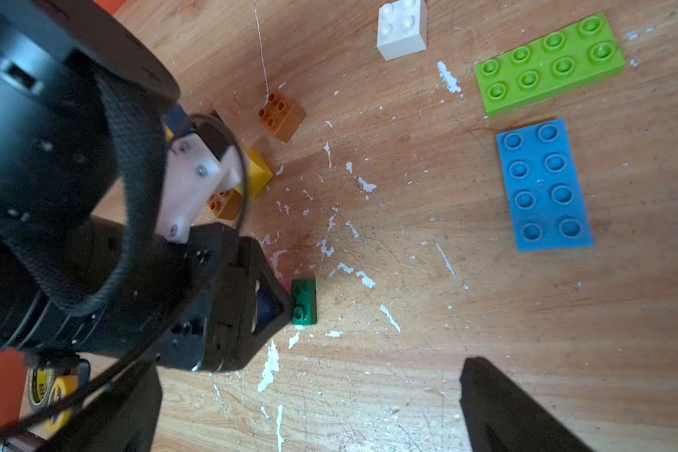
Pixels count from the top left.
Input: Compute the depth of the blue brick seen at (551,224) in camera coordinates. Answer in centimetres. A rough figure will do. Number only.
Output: 17
